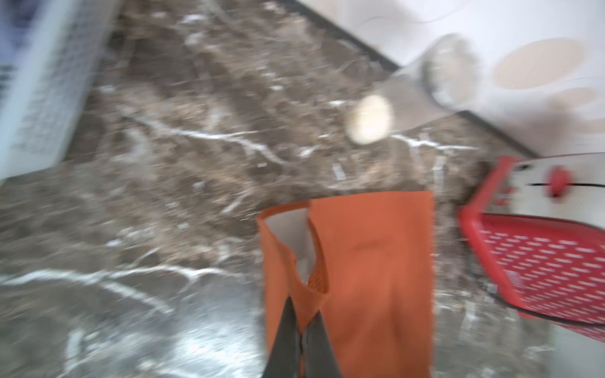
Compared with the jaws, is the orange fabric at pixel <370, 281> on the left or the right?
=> Right, that's it.
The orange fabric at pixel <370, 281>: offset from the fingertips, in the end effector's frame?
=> Move the gripper 11.2 cm to the right, 18.5 cm down and 17.3 cm forward.
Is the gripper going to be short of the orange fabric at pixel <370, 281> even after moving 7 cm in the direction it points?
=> Yes.
